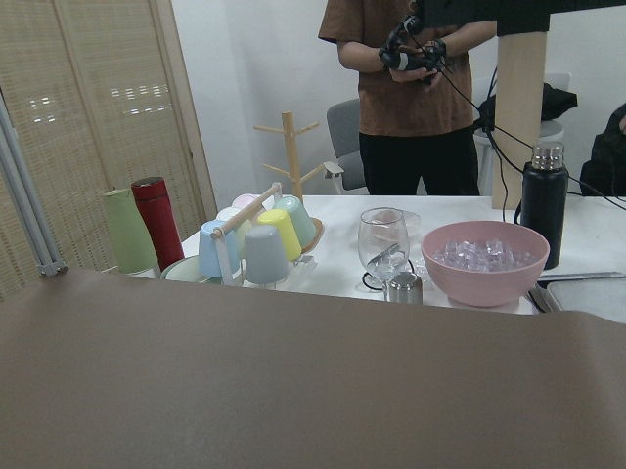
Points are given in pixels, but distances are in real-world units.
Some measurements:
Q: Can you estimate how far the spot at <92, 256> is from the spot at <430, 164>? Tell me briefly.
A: Roughly 118 centimeters in a straight line.
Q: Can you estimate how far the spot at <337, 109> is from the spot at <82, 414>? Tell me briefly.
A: Roughly 187 centimeters in a straight line.
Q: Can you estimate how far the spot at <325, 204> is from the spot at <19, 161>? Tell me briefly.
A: Roughly 76 centimeters in a straight line.
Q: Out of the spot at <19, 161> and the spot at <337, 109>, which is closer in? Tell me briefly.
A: The spot at <19, 161>.
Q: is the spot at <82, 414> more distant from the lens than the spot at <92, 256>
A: No.
